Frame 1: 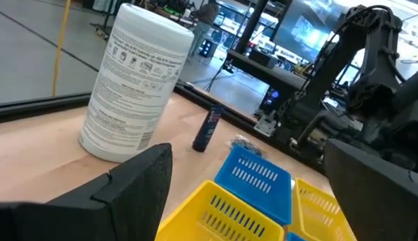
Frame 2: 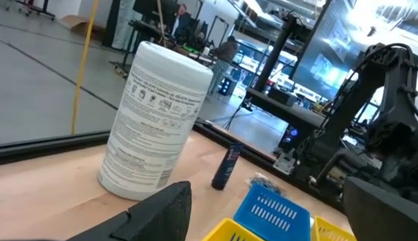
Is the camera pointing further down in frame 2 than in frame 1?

no

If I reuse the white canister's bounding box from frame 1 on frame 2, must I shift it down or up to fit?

down

